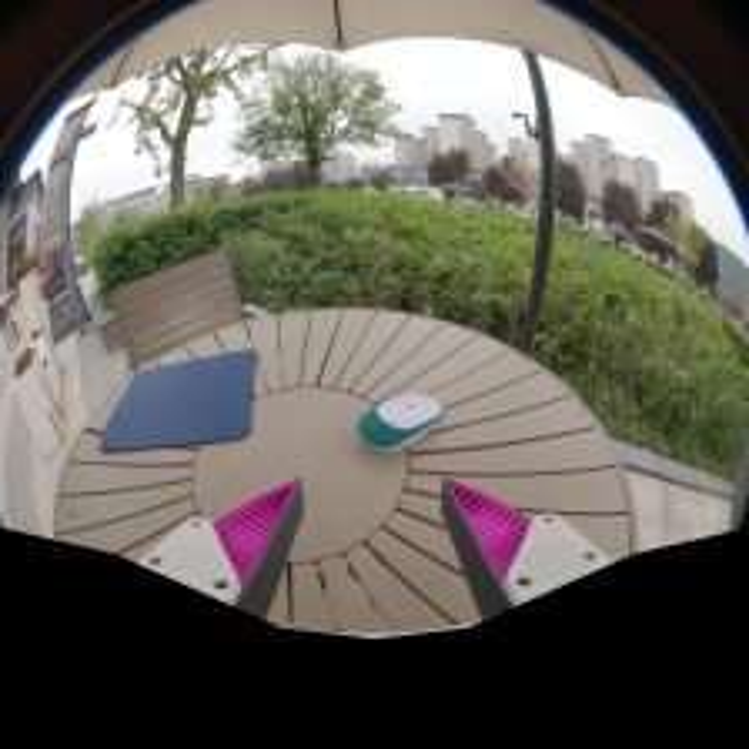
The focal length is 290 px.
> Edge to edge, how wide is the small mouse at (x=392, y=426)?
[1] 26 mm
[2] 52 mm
2
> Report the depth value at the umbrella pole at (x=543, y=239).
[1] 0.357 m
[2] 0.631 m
2
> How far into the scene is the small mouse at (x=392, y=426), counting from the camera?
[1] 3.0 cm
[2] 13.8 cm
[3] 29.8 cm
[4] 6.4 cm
3
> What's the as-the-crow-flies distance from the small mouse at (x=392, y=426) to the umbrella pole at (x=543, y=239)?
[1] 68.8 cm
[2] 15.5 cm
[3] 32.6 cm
1
